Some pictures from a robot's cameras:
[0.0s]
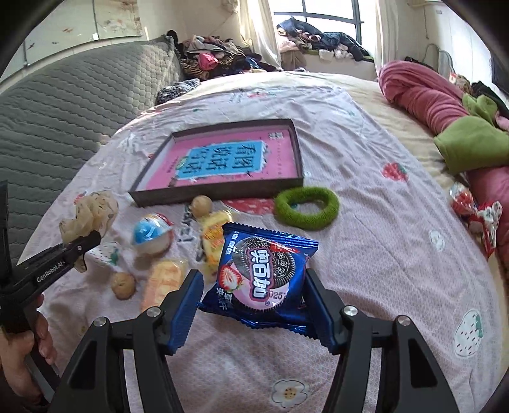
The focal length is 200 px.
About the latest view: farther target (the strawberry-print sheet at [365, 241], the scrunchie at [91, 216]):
the strawberry-print sheet
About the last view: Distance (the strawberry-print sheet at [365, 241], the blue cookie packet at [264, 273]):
6.4 in
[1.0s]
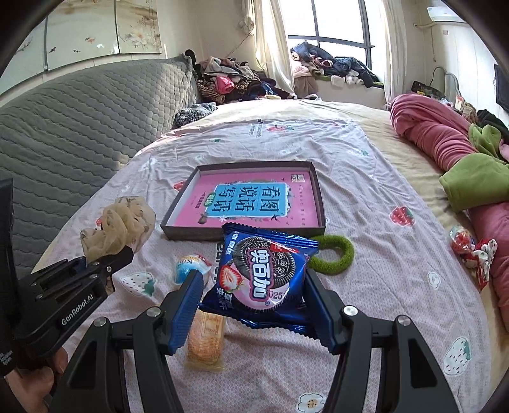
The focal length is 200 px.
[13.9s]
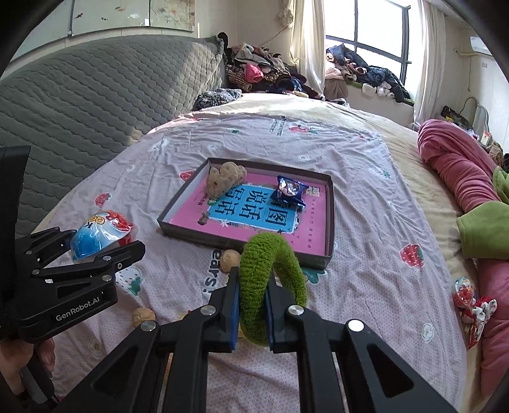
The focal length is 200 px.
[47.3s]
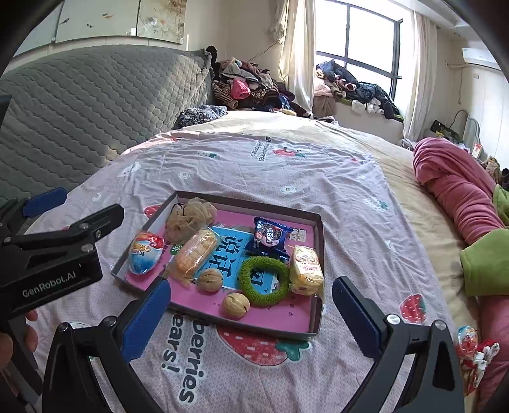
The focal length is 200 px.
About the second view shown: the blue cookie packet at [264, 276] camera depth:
4.1 in
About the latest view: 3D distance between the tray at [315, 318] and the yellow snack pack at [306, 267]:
2.8 in
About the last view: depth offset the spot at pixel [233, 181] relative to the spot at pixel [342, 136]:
-21.6 in
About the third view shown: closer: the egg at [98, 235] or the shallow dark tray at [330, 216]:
the egg
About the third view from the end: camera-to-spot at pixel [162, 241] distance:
14.2 in
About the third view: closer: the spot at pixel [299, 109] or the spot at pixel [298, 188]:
the spot at pixel [298, 188]
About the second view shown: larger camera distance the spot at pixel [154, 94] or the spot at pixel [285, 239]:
the spot at pixel [154, 94]
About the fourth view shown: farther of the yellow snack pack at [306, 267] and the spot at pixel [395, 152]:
the spot at pixel [395, 152]
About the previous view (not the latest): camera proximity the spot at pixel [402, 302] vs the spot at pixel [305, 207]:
the spot at pixel [402, 302]
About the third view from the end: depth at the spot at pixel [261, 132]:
28.2 in
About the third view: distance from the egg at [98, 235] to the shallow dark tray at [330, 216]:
13.7 in
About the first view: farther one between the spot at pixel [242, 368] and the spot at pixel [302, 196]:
the spot at pixel [302, 196]
